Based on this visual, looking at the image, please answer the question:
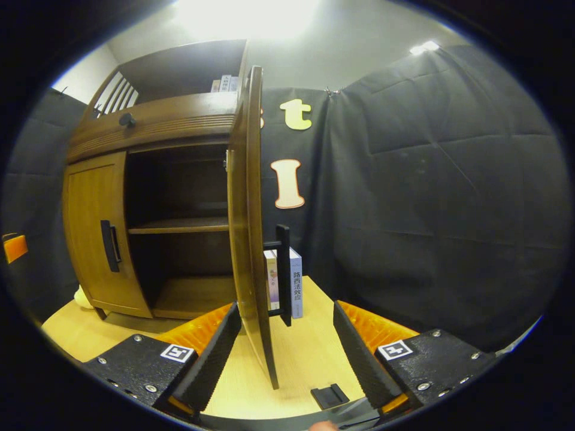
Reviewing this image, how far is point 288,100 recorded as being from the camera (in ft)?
3.87

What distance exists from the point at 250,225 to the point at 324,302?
2.187 feet

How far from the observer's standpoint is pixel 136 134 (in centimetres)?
33.5

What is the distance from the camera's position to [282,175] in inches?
46.64

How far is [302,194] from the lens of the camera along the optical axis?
1.23 metres

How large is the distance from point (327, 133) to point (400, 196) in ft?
2.49

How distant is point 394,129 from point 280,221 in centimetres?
88.5

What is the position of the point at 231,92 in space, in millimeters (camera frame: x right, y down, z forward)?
(-149, -378, 404)

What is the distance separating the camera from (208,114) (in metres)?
0.39

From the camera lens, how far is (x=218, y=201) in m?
0.77

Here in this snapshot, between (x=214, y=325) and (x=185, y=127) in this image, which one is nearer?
(x=214, y=325)

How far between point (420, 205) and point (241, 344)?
799mm

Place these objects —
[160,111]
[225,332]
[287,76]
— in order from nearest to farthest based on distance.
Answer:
[225,332], [160,111], [287,76]

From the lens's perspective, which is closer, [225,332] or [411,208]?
[225,332]

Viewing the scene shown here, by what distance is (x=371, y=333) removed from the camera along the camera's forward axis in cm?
8.8

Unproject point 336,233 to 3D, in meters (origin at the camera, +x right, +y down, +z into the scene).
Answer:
(0.258, 0.104, 0.974)

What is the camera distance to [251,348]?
0.42 m

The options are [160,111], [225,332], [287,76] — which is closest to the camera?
[225,332]

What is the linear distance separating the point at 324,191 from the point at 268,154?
44.9 cm

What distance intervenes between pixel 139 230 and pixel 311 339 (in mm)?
572

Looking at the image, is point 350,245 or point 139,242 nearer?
point 139,242

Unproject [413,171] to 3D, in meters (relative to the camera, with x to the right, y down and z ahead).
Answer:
(0.487, -0.196, 0.613)

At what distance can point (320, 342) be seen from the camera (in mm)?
430
